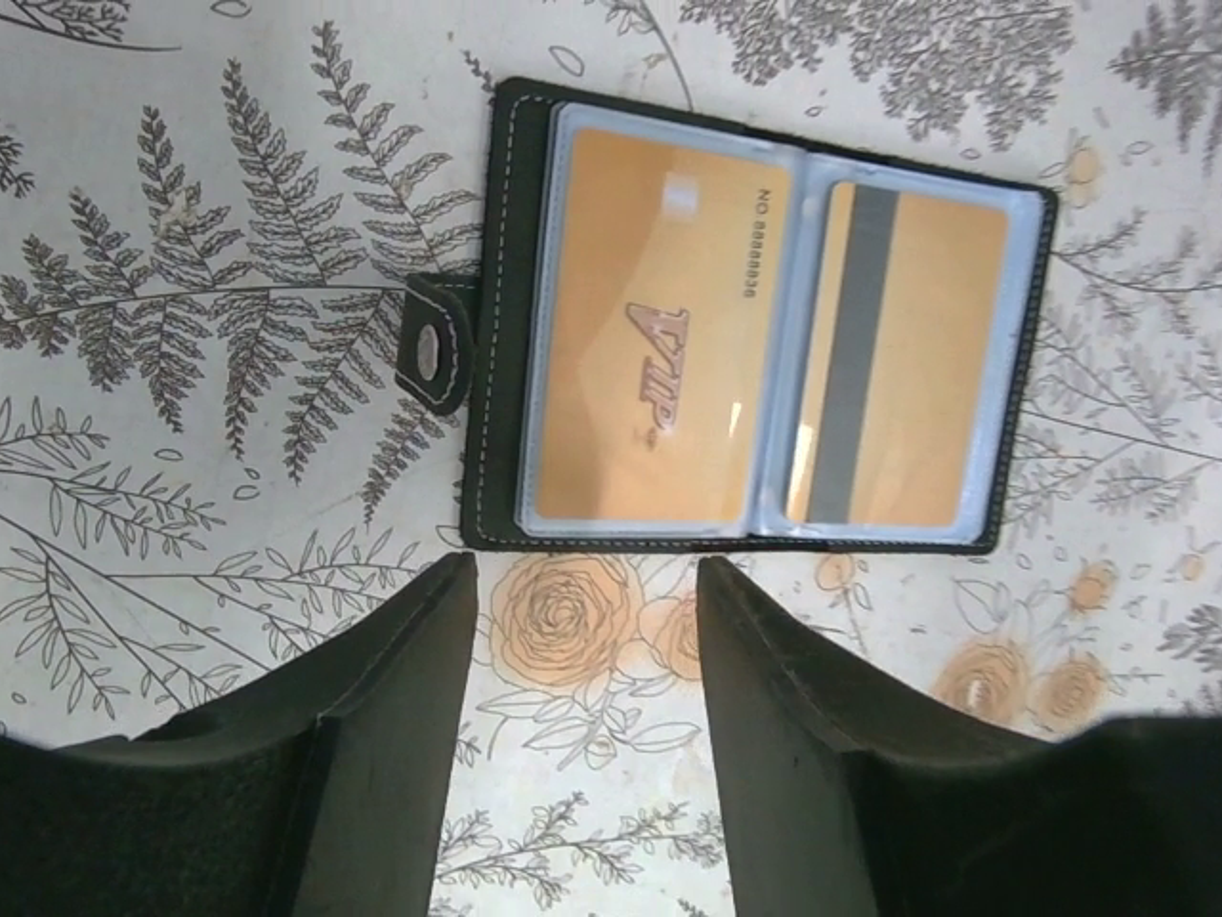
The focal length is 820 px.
(1) Actual length of the gold credit card near [671, 209], please.
(1) 3 inches (2) 2 inches
Solution: (1) 3 inches
(2) For my lab report, what is the width of the card holder near [665, 434] in inches?
Solution: 4 inches
(3) How far are the gold credit card near [671, 209] and the card holder near [665, 434] from each other in inches?
Solution: 2 inches
